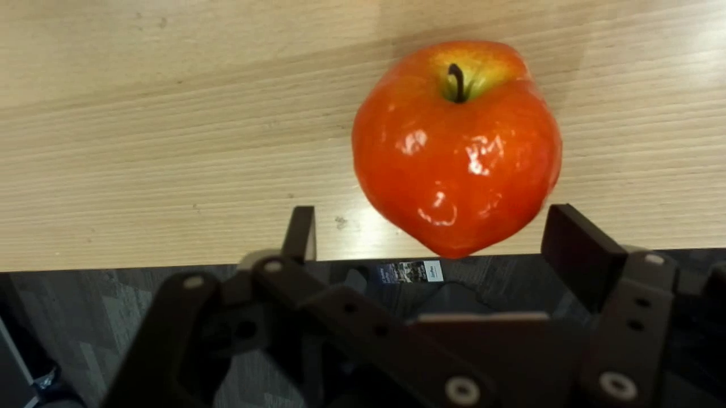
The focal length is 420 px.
Q1. Give me the depth of pixel (472, 321). I need it in centimetres. Spell it out.
A1. ten centimetres

Q2. When you look at this photo, can you tell me which of the two, pixel (607, 362) or pixel (586, 188), is positioned farther away from the camera that took it?
A2. pixel (586, 188)

Q3. Find the distance between pixel (258, 275) and the camera. I need it in centimetres. Spell it out.
A3. eleven centimetres

